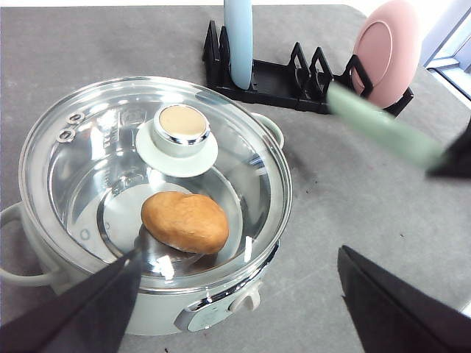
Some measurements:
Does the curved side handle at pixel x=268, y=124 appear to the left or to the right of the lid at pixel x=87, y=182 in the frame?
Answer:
Right
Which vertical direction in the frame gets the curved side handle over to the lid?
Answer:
Down
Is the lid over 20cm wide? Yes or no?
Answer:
Yes
